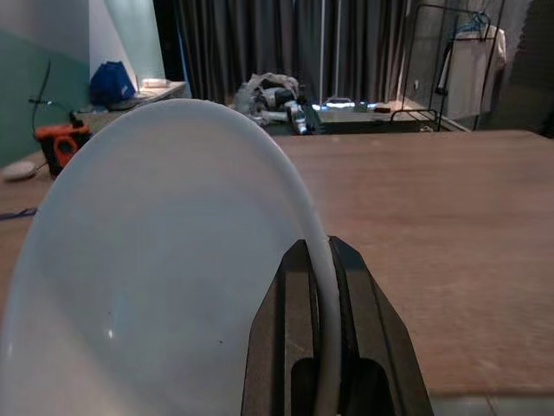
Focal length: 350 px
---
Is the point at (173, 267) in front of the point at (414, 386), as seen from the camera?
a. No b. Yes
a.
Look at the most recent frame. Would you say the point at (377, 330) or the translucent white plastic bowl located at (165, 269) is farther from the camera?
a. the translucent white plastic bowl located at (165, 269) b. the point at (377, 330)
a.
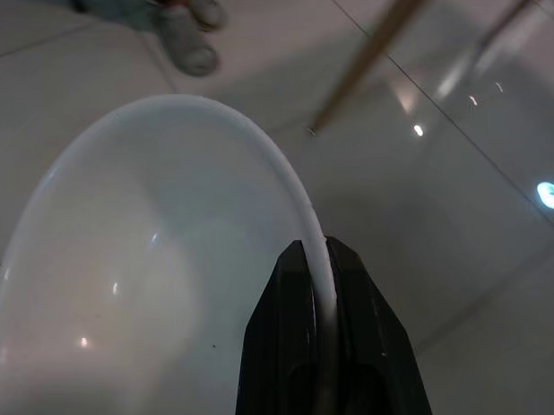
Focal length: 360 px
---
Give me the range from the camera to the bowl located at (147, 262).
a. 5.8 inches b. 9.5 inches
a.
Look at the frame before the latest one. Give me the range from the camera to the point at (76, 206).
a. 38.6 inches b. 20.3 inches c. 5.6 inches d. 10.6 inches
c.
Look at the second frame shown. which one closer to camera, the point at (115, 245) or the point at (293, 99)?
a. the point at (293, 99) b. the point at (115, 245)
b.
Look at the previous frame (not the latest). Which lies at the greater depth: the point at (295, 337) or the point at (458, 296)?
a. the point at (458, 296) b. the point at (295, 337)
a.
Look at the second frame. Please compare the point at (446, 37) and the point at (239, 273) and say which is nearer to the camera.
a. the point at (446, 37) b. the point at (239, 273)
b.
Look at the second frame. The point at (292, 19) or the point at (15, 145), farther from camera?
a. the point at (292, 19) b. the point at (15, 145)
a.
